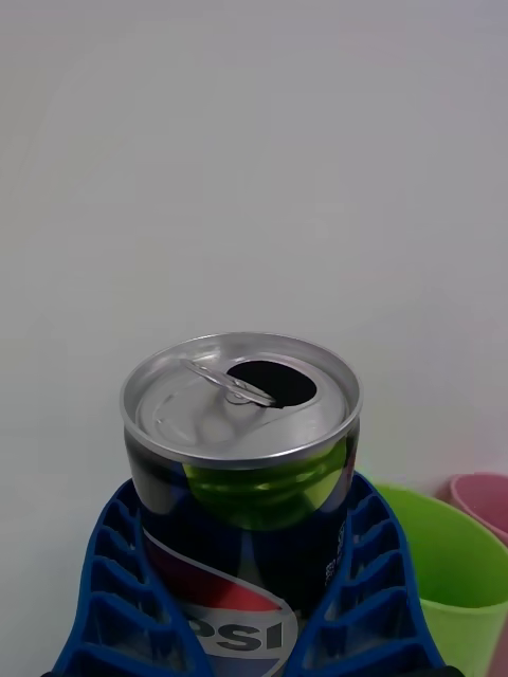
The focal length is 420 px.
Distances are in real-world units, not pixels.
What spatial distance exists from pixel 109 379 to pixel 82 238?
0.341ft

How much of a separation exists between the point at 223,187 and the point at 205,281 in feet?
0.237

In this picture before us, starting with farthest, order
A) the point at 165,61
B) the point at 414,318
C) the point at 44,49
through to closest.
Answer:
the point at 414,318, the point at 165,61, the point at 44,49

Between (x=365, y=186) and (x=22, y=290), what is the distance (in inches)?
11.16

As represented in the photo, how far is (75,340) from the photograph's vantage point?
0.980 feet

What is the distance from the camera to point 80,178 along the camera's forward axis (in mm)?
278

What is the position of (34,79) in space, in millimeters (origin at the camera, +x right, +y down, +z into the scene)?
(-137, -164, 259)

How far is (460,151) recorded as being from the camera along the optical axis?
0.388 m

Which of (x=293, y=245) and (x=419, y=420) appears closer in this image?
(x=293, y=245)

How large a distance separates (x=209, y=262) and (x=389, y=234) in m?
0.173

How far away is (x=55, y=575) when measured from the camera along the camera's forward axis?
332 millimetres

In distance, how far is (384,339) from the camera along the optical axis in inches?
15.88

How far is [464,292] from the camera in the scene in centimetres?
43.0

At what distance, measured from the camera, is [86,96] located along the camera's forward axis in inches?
10.64

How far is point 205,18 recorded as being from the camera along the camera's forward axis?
28.6 cm

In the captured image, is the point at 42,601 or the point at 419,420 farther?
the point at 419,420

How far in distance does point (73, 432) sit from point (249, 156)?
0.815 feet

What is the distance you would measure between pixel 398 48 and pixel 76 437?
40.7 centimetres

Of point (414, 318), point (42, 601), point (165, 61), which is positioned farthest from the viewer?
point (414, 318)

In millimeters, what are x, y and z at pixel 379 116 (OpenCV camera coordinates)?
(107, -190, 349)

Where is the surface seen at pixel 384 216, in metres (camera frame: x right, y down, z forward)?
(0.119, -0.112, 0.372)

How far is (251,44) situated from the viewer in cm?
30.0

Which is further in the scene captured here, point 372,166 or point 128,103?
point 372,166
